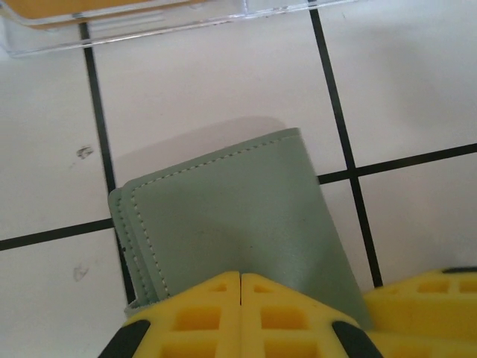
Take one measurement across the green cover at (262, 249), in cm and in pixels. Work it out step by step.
Real span: about 7.5 cm
Endpoints: (136, 292), (333, 225)
Apparent span = sqrt((333 - 136)^2 + (292 - 225)^2) = 208 px
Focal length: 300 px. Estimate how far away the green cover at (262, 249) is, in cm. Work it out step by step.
Distance from the camera = focal length * real span / apparent span = 300 * 7.5 / 208 = 10.8 cm
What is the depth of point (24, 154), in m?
0.117
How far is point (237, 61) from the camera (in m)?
0.127
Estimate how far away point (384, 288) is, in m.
0.119
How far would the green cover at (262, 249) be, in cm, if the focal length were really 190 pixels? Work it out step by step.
Distance from the camera = focal length * real span / apparent span = 190 * 7.5 / 208 = 6.9 cm
